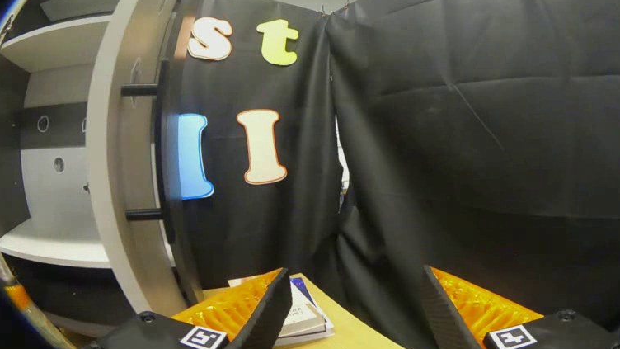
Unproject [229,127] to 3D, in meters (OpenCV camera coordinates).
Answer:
(-0.296, -0.187, 0.911)

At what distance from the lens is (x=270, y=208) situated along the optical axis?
3.282 feet

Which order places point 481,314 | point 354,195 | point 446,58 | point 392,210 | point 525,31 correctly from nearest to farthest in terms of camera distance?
1. point 481,314
2. point 525,31
3. point 446,58
4. point 392,210
5. point 354,195

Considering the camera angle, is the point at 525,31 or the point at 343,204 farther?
the point at 343,204

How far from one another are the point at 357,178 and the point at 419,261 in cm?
42.7

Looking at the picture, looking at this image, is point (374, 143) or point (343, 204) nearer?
point (374, 143)

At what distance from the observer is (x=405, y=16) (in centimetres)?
72.9

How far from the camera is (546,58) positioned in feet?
1.244

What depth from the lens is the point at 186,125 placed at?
2.481 ft

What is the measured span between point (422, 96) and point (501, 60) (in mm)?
280

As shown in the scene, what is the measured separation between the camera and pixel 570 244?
1.242ft

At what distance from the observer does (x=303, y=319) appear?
532 millimetres

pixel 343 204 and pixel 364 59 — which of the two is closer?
pixel 364 59

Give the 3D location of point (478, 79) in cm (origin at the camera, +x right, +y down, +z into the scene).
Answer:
(44.0, -28.8, 55.2)

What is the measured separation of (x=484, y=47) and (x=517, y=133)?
28.7cm

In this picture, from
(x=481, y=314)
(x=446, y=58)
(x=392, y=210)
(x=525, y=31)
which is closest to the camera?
(x=481, y=314)

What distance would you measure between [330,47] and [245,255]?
3.542 ft

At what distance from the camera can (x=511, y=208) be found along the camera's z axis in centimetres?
52.1

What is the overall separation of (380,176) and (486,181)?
1.279ft

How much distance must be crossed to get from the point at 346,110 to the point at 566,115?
0.803 metres

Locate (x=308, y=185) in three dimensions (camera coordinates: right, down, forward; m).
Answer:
(-0.006, 0.050, 1.073)

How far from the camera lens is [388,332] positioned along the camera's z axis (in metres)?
0.862

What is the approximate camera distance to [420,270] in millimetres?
773
